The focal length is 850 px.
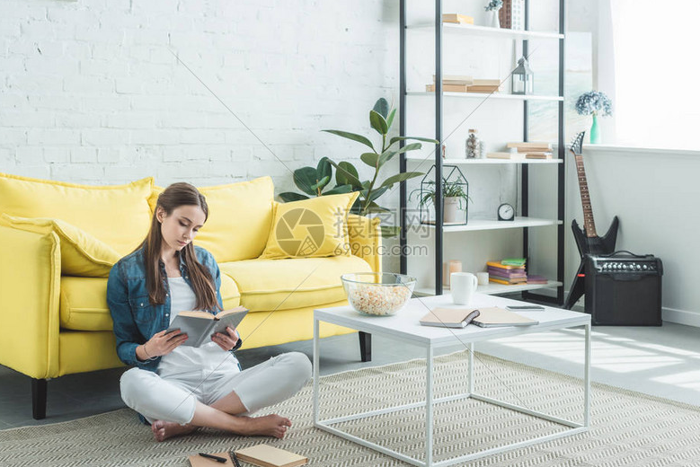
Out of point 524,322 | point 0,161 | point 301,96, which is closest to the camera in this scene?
point 524,322

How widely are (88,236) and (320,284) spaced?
3.07 feet

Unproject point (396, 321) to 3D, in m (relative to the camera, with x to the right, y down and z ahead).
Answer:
(0.14, 0.26, 2.50)

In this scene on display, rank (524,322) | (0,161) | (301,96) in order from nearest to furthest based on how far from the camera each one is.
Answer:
(524,322)
(0,161)
(301,96)

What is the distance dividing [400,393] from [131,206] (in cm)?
128

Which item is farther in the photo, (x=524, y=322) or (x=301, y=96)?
(x=301, y=96)

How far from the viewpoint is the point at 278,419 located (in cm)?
254

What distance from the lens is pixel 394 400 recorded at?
9.79 ft

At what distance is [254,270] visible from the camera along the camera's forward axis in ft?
10.6

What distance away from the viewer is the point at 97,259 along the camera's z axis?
2807 millimetres

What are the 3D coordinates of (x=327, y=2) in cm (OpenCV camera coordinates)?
(-12, -121, 442)

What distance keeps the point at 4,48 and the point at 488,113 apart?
2727 mm

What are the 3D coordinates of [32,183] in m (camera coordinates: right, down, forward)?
(-1.19, -0.19, 3.18)

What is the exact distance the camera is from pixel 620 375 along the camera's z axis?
133 inches

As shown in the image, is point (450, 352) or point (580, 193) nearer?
point (450, 352)

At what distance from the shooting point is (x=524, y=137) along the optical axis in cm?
520

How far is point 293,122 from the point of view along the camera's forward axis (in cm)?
434

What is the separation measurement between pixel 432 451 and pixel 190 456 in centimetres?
69

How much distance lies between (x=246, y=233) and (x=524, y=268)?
1.96 metres

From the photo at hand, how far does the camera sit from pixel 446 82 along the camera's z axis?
14.5 feet

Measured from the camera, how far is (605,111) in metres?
4.86

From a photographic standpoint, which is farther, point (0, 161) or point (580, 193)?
point (580, 193)

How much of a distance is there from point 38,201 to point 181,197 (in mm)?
853
